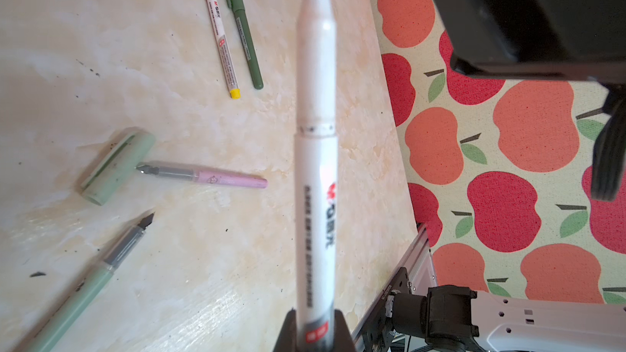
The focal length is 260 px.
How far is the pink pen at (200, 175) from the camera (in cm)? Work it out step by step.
True size: about 11.7 cm
Edge pixels: (137, 170), (267, 182)
Size in pixels = sqrt((267 - 137)^2 + (182 - 170)^2) = 131 px
Depth = focal length * true size / size in pixels = 260 * 11.7 / 131 = 23.2 cm
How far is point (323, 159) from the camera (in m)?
0.056
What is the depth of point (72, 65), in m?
0.173
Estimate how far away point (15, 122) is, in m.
0.150
